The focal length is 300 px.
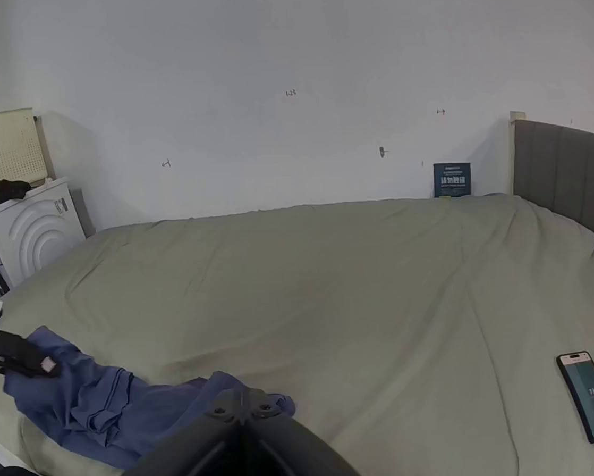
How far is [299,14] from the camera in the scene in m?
1.037

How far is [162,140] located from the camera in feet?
4.261

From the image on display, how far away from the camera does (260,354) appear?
1.528ft

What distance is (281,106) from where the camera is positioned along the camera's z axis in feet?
3.929

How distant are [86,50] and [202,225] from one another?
3.860 feet

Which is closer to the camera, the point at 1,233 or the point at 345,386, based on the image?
the point at 345,386

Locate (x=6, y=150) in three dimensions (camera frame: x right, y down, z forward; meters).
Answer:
(-1.491, -0.521, 1.042)

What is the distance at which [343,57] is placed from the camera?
109.3cm

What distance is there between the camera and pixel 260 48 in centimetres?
110.7

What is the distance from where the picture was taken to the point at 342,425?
1.088 feet

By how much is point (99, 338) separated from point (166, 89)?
114.8 cm

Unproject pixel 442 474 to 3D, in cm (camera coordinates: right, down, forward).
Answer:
(18.1, 25.5, 24.9)

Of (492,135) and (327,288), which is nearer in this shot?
(327,288)

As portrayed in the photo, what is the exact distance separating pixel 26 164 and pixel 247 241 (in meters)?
1.415

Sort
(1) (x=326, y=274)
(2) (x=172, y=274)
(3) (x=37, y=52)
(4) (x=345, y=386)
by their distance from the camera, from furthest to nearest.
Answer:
(3) (x=37, y=52), (2) (x=172, y=274), (1) (x=326, y=274), (4) (x=345, y=386)

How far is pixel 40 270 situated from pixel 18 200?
1.261ft

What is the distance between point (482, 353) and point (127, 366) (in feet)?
1.990

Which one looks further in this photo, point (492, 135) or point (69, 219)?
point (69, 219)

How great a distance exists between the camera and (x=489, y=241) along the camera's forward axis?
719 millimetres

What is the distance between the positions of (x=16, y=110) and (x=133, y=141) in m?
0.793

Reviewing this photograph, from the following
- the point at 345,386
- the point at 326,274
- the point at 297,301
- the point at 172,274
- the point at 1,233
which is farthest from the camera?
the point at 1,233

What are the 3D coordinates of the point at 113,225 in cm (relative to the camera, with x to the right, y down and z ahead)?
(-103.9, -9.1, 151.3)

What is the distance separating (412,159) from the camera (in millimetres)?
1217
